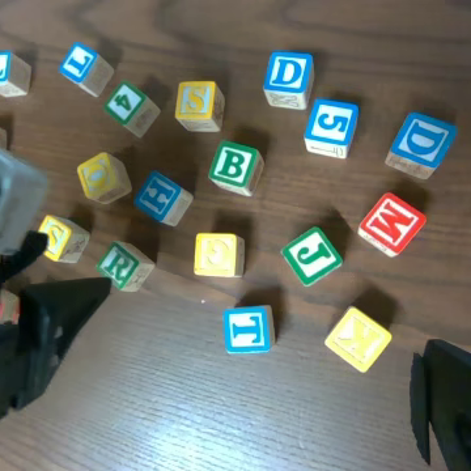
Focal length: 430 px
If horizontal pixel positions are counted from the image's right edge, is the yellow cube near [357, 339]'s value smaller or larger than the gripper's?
smaller
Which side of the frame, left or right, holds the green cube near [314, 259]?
right
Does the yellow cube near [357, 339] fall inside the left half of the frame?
no
